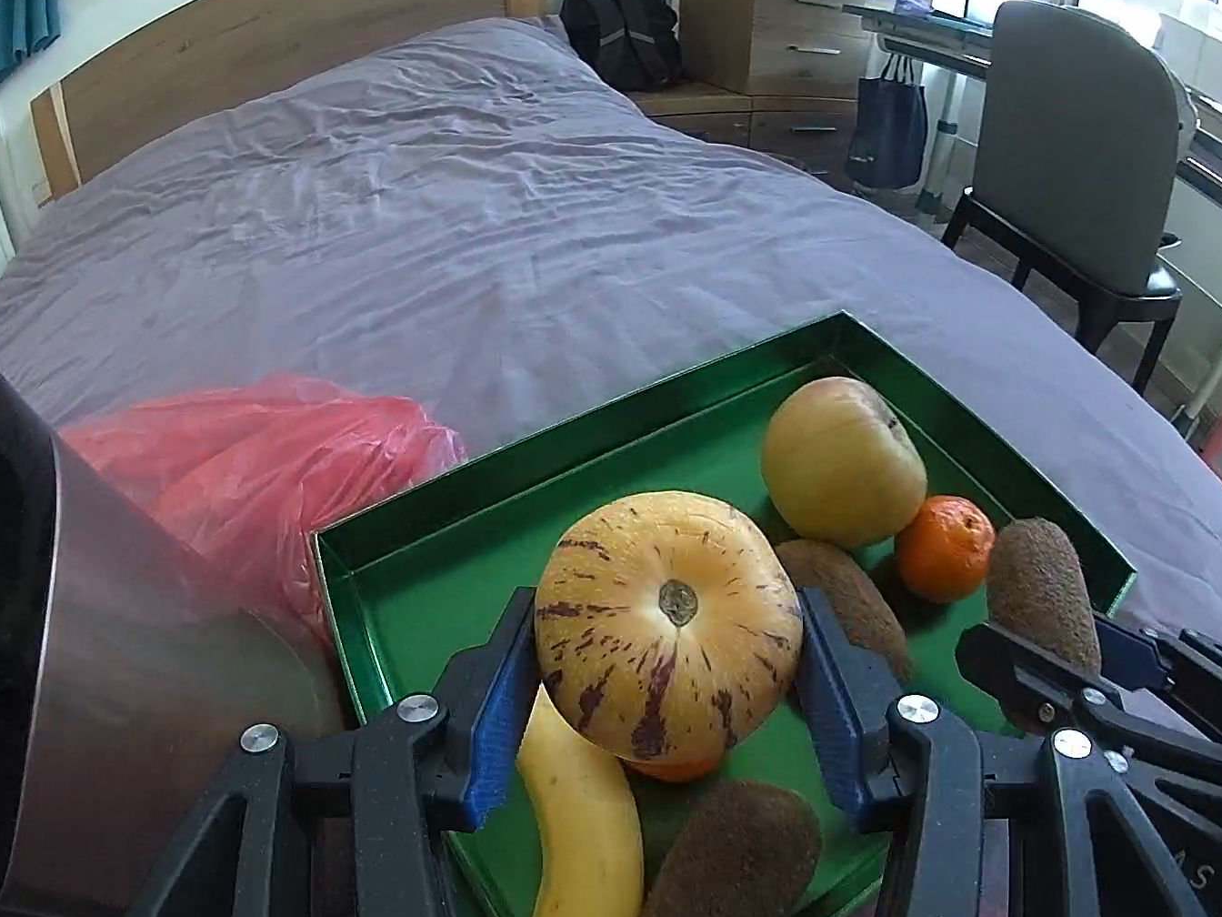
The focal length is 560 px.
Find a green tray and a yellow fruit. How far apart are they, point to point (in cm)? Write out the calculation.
Green tray: pixel (420, 575), depth ≈ 22.1 cm
Yellow fruit: pixel (667, 616), depth ≈ 9.3 cm
Offset across the image ≈ 10.8 cm
Depth offset = 22.1 − 9.3 = 12.8 cm
Distance = √(offset across the image² + depth offset²) = √(10.8² + 12.8²) = 16.7 cm
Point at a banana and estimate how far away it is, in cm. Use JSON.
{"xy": [592, 891], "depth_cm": 12.4}
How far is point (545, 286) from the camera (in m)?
0.367
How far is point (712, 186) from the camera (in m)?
0.534
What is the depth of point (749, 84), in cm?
127.9
